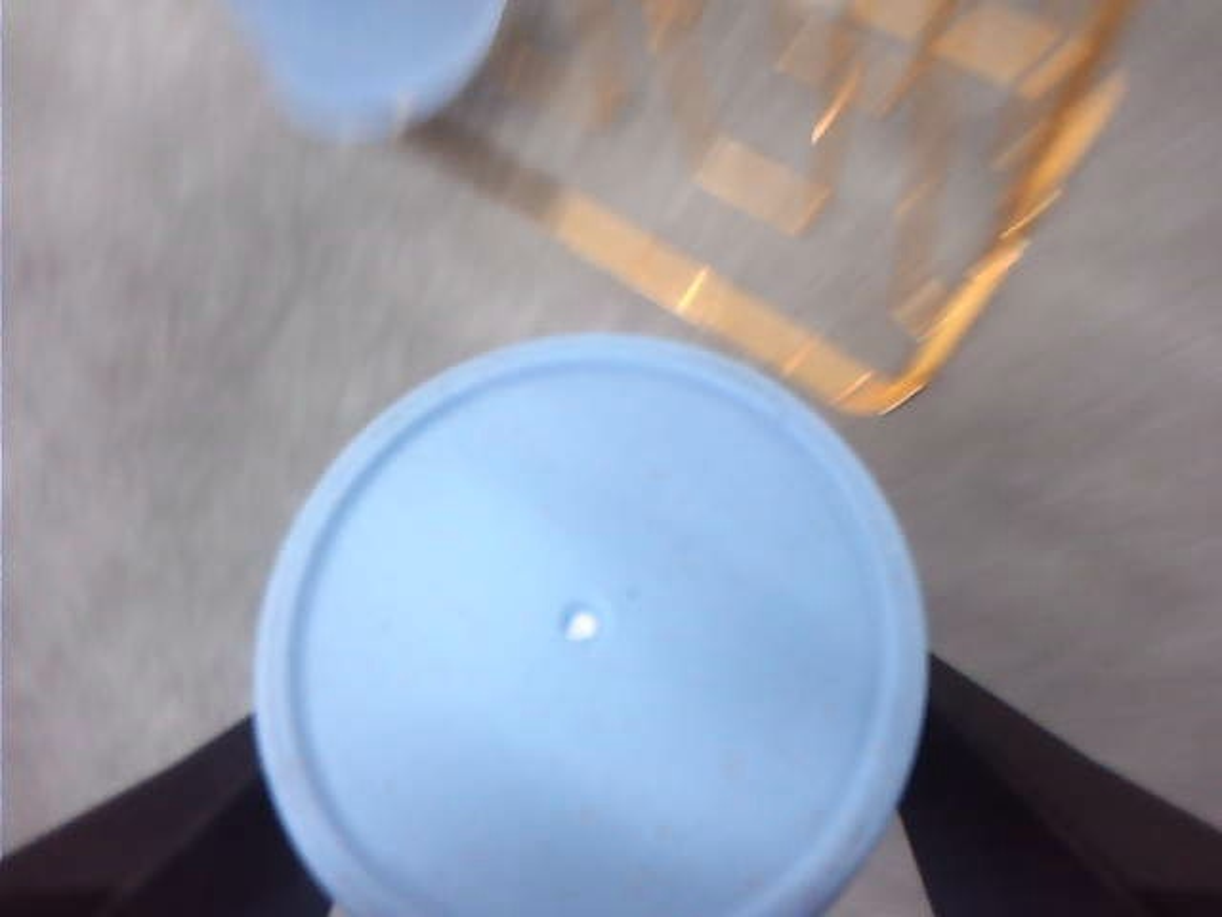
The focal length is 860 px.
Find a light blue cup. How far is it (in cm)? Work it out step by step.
Position in the image: (592, 660)
Edge pixels: (262, 626), (923, 626)
Span in the image = 923 - 262 = 661 px
Actual span ≈ 5.7 cm
Depth = focal length * actual span / span in the image = 860 * 5.7 / 661 = 7.4 cm
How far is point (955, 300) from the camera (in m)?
0.277
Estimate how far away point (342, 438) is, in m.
0.295
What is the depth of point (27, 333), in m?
0.327
